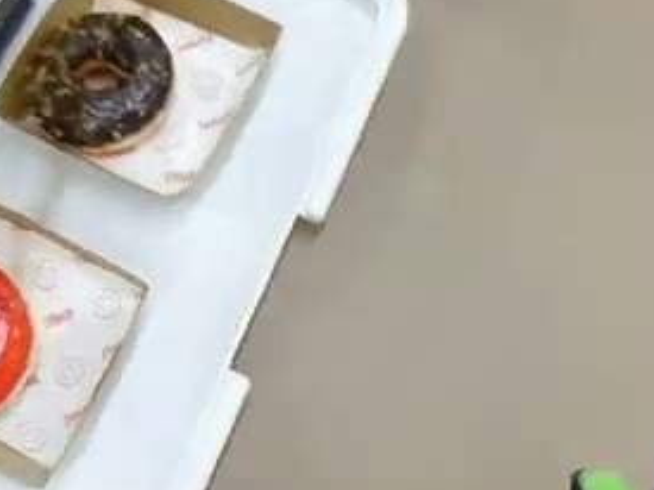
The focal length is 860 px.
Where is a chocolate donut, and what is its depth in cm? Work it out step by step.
Pixel: (103, 72)
Edge pixels: (29, 83), (172, 83)
Size in pixels = 172 - 29 = 143 px
Real size ≈ 8.8 cm
Depth = focal length · real size / size in pixels = 860 · 8.8 / 143 = 52.9 cm
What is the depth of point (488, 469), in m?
0.475
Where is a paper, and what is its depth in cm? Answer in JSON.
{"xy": [82, 308], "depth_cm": 49.9}
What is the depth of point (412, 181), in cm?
51.8
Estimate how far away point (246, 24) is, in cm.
52.6
